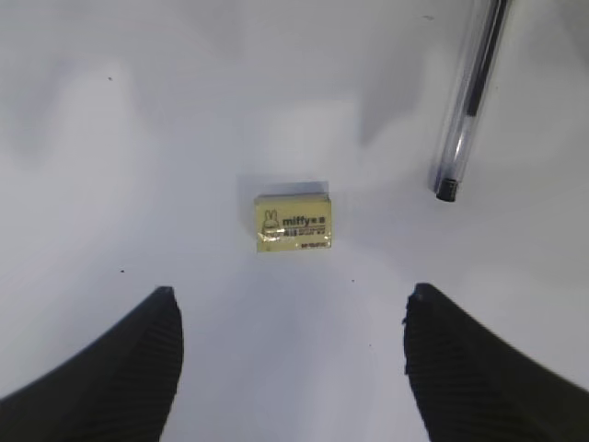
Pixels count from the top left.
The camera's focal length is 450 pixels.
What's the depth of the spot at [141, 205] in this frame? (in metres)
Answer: approx. 0.189 m
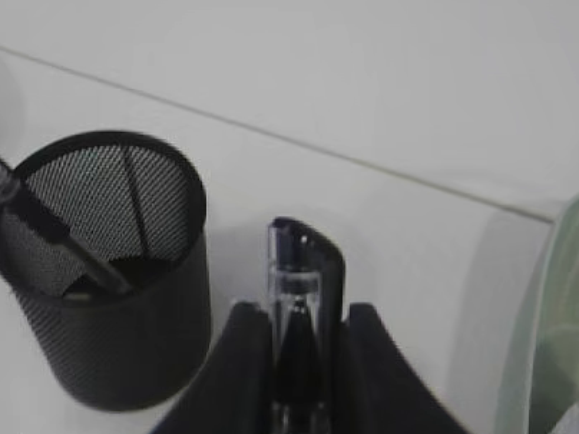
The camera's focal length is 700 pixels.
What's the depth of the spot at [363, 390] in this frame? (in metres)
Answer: approx. 0.089 m
